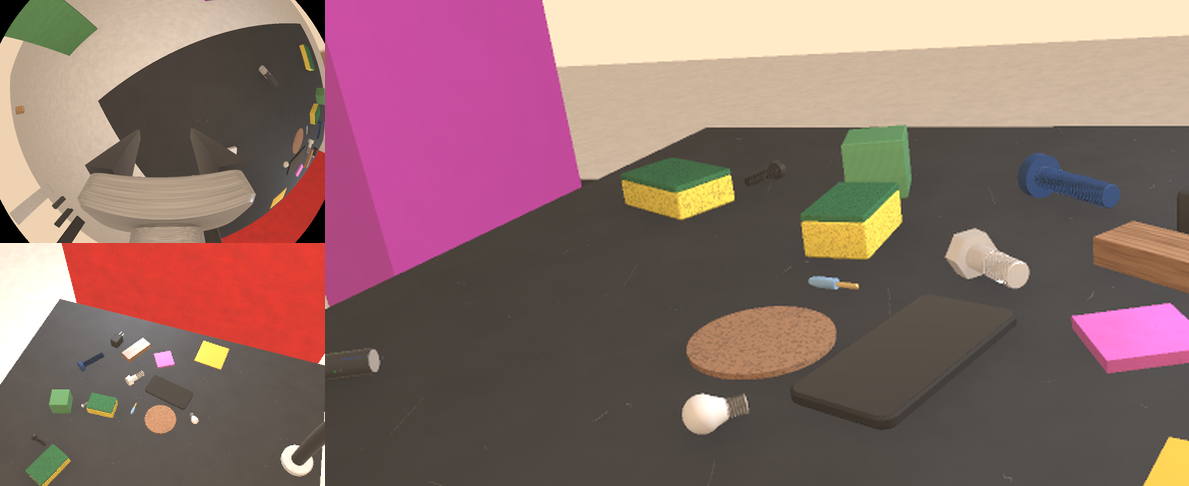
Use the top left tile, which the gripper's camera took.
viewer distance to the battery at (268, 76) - 0.16 m.
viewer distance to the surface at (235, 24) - 0.61 m.
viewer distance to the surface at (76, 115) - 0.87 m.
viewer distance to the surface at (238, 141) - 0.20 m.
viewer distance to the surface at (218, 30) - 0.65 m.
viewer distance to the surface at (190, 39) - 0.70 m.
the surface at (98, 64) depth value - 0.77 m.
